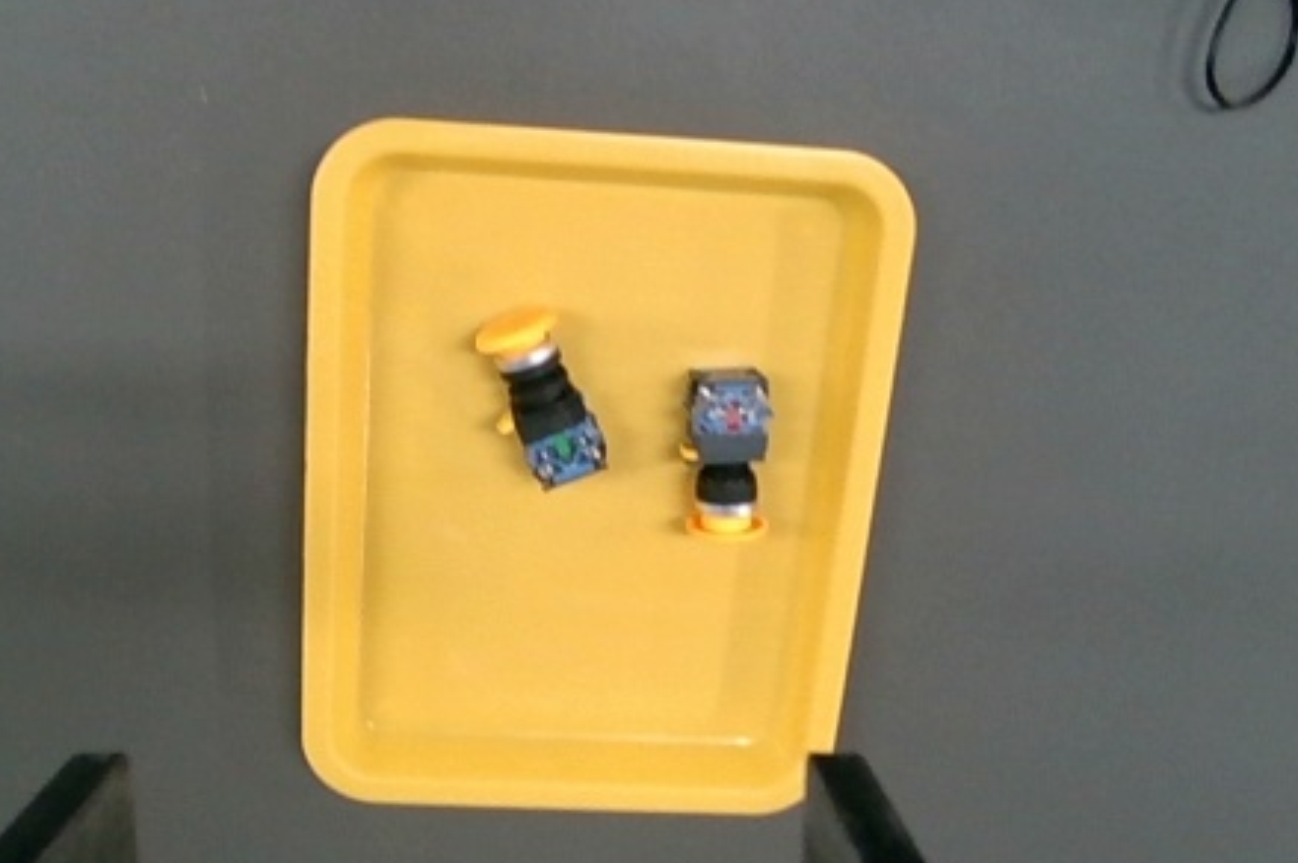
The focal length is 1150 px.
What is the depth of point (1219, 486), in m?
0.577
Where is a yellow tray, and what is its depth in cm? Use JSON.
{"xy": [604, 684], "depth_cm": 59.2}
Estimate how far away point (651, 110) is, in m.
0.518
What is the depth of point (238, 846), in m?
0.610
